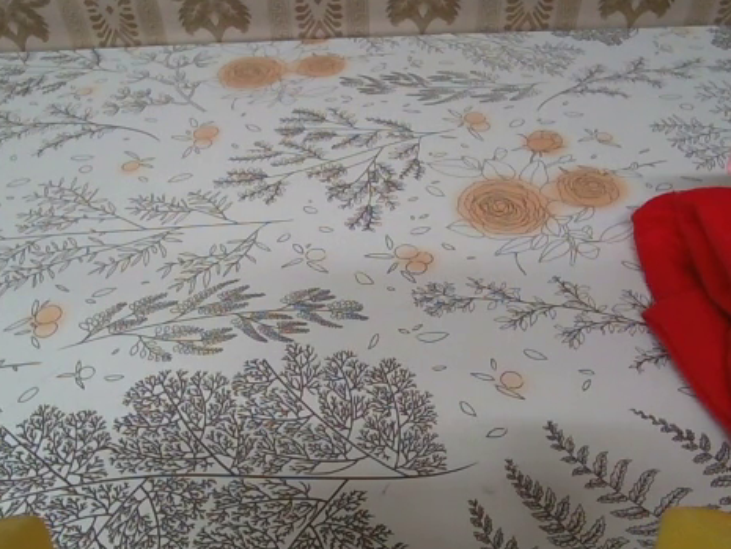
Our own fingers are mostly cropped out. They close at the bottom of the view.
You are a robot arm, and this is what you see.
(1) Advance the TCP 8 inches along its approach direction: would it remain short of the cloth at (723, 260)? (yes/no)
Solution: no
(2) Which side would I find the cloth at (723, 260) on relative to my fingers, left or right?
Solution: right
